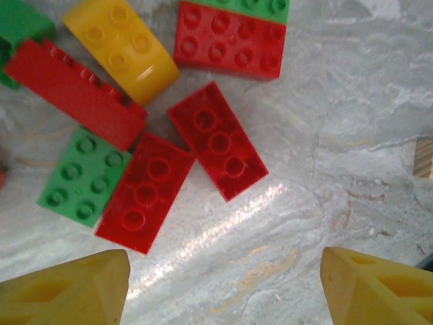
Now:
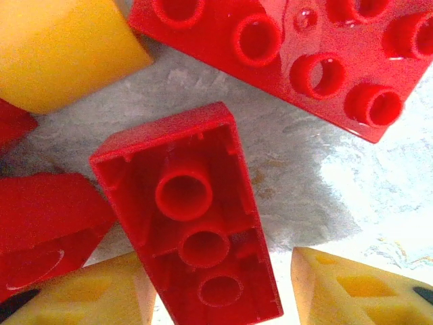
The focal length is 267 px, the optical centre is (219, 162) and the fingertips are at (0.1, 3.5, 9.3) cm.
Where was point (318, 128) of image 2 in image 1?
[259, 87]
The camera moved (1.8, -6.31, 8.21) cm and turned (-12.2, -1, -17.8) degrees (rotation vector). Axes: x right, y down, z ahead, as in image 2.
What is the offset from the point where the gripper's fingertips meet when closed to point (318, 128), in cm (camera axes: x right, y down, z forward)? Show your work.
Match in image 1: (259, 87)
Lens distortion: small
Without the rotation = (259, 87) rotated by (12.2, 1, 17.8) degrees = (299, 40)
Shift in y = 40 - 128 = -88 px
Pixels from centre = 40 - 162 = -122 px
Depth = (focal length * move down - pixels from centre * move ahead) / shift = (267 * (-6.31) - (-122) * 8.21) / (-88) = (-1684.77 - (-1001.62)) / (-88) = -683.15 / (-88) = 7.8 cm
Right of the camera = (x - centre x) * depth / focal length = (318 - 219) * 7.8 / 267 = 2.9 cm
Down from the camera = (y - centre y) * depth / focal length = (128 - 162) * 7.8 / 267 = -1.0 cm
From the fingertips = (right, down, depth) - fingertips = (2.9, -1.0, 7.8) - (0.1, 3.5, 9.3) = (2.8, -4.5, -1.5) cm
Between the fingers? no
